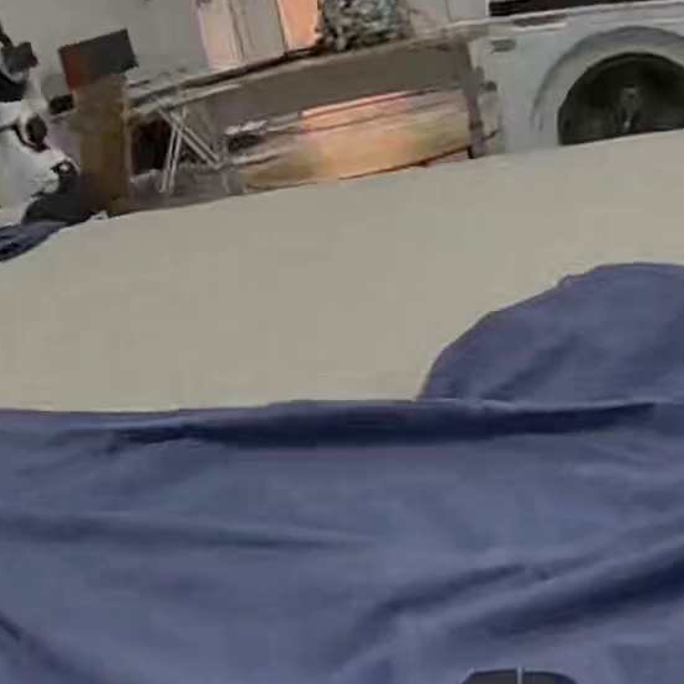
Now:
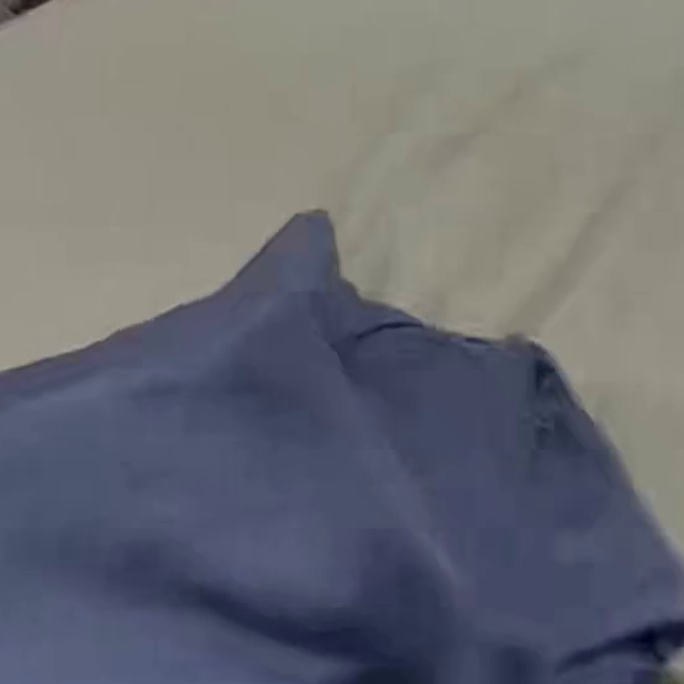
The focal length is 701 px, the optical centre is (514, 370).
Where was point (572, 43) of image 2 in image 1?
out of view
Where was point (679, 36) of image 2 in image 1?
out of view
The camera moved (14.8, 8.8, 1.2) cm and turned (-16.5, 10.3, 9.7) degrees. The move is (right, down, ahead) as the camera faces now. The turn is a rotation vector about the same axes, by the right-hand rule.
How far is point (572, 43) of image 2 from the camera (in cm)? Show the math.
In image 1: out of view, so can't triangulate
Depth by eye ≈ 31.2 cm
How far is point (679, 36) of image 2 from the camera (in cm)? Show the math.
In image 1: out of view, so can't triangulate
Depth by eye ≈ 30.2 cm
